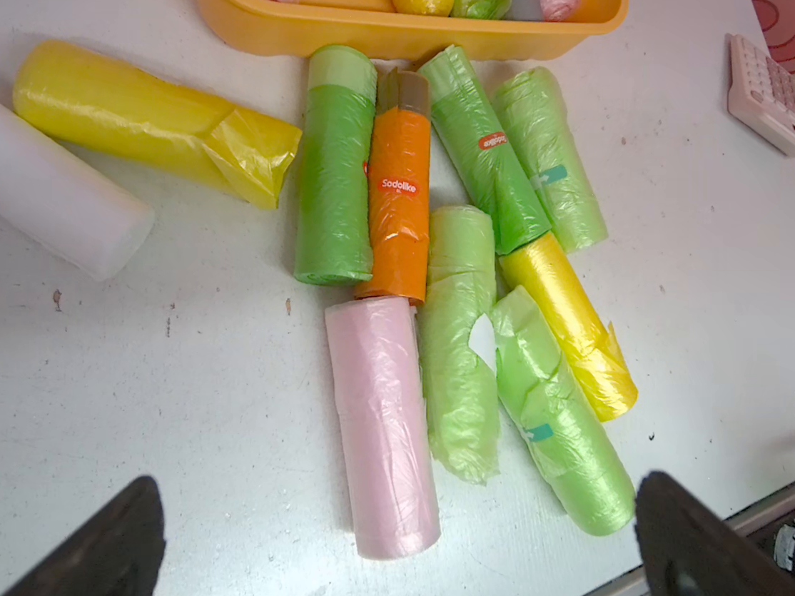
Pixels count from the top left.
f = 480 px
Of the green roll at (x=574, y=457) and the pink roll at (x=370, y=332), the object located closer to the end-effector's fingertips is the pink roll.
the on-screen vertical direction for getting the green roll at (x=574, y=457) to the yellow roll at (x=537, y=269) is up
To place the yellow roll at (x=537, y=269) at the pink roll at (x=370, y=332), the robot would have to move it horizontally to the left in the image.
